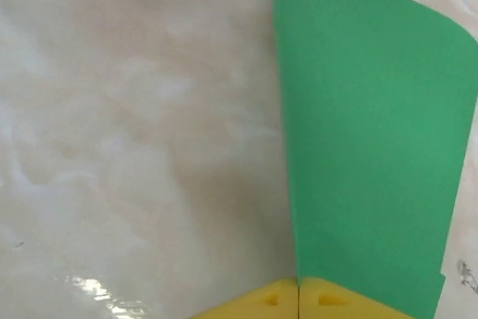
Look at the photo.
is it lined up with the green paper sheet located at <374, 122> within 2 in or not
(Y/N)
Y

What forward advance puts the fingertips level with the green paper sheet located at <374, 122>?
Roughly 7 cm

